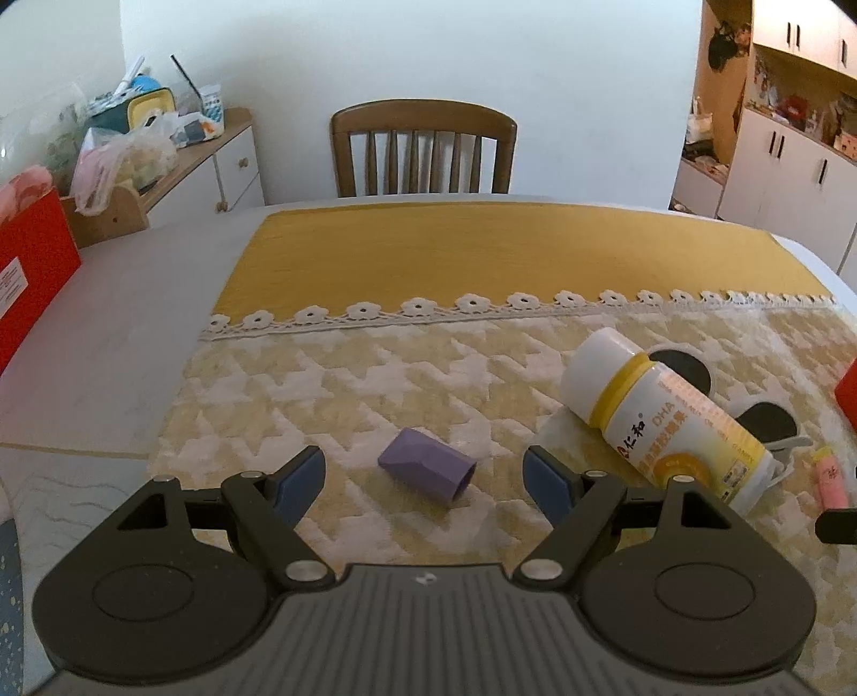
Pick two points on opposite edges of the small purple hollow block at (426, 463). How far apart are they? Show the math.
Actual size ~ 2.3 cm
Endpoints: (412, 489), (440, 442)
Size in the image = sqrt((440 - 412)**2 + (489 - 442)**2) = 55 px
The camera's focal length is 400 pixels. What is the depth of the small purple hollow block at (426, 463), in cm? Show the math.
Depth = focal length * actual size / size in the image = 400 * 2.3 / 55 = 16.7 cm
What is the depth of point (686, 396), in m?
0.139
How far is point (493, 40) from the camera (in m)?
0.747
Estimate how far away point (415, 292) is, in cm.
26.2
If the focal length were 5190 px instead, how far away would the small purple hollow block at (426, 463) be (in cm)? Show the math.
Depth = focal length * actual size / size in the image = 5190 * 2.3 / 55 = 217.0 cm
